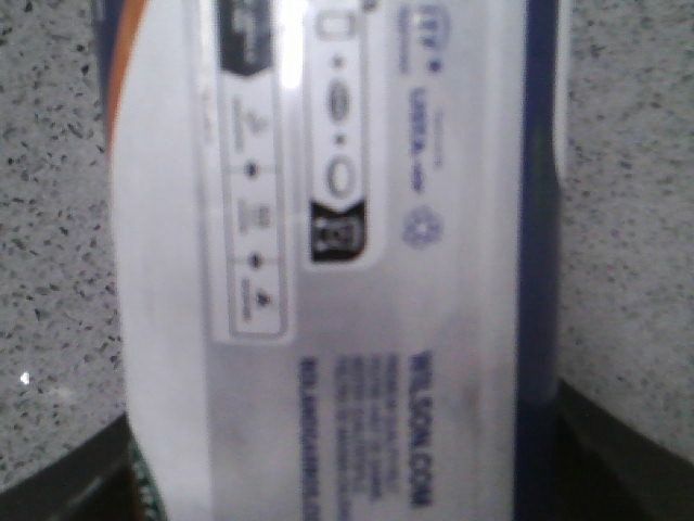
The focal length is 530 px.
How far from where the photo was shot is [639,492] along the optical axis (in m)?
0.066

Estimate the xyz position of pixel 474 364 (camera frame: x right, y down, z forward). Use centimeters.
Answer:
(1.7, 1.5, 6.8)

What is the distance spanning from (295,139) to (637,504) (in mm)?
60

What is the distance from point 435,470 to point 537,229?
0.109 feet

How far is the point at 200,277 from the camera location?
0.063 metres

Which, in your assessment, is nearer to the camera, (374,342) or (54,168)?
(374,342)

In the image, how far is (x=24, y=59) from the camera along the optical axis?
139 millimetres

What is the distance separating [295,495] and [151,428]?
0.064 feet

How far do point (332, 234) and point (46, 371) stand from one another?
0.400ft

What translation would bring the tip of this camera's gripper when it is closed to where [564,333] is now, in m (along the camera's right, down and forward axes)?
(0.064, -0.006, 0.047)

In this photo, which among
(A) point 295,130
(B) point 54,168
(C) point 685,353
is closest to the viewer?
(A) point 295,130

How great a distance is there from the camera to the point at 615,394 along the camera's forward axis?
167 millimetres

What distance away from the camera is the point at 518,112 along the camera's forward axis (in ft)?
0.216

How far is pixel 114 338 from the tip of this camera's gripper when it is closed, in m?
0.074

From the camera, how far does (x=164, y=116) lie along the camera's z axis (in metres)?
0.061

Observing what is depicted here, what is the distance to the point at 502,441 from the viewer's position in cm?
7.1

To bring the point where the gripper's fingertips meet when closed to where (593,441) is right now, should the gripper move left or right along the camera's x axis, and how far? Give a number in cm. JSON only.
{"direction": "right", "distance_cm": 3.3}

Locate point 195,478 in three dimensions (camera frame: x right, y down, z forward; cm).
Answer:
(-1.8, 2.8, 6.6)

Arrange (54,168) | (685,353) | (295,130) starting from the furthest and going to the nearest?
(685,353), (54,168), (295,130)

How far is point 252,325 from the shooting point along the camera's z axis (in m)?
0.063

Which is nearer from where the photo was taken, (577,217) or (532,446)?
(532,446)

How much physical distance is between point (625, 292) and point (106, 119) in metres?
0.154

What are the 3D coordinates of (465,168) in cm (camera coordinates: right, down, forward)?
(1.5, -0.9, 6.4)

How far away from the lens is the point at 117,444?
74 mm

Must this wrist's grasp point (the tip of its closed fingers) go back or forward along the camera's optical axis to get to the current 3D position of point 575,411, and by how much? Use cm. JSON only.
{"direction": "back", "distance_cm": 3.3}

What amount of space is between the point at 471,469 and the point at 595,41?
13.6 centimetres

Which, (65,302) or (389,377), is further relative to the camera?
(65,302)
